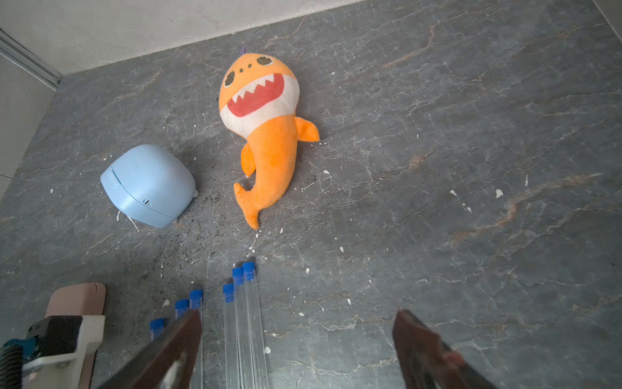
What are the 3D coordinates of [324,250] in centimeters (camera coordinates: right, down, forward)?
(3.2, 6.7, 28.2)

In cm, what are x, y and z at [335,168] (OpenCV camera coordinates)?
(5.2, -3.6, 31.7)

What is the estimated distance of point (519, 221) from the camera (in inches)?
9.63

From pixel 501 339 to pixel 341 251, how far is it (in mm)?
173

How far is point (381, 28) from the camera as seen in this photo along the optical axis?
387mm

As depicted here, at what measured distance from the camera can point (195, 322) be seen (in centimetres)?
9.0

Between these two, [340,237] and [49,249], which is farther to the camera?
[49,249]

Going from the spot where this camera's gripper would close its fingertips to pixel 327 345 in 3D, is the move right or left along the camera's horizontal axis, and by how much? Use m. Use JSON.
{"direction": "right", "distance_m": 0.031}

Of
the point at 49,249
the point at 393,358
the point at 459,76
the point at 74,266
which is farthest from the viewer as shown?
the point at 49,249

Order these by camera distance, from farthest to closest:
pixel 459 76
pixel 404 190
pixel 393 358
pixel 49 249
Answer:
1. pixel 49 249
2. pixel 459 76
3. pixel 404 190
4. pixel 393 358

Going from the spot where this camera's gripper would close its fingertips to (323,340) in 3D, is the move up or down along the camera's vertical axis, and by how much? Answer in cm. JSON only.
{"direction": "down", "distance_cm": 10.5}

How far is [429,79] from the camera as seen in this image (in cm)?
33.0

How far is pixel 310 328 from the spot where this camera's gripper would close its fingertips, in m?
0.189

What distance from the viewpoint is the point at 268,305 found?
0.277 m

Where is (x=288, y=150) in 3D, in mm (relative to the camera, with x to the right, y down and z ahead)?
(-15, -54, 288)

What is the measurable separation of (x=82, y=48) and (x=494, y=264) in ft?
3.050

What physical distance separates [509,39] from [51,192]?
0.854 meters

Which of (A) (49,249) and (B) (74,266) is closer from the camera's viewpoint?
(B) (74,266)

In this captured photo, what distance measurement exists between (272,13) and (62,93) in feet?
1.906

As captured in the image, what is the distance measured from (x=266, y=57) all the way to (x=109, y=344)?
1.429ft

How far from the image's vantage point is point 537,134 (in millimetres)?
271

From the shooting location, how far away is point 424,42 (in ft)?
1.168

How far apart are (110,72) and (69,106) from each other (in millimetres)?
126

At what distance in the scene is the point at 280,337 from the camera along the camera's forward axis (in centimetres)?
26.1

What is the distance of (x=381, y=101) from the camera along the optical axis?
33.7 cm

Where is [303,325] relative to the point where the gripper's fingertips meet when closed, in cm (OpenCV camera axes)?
(0.4, 9.5, 16.4)

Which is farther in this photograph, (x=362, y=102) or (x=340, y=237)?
(x=362, y=102)
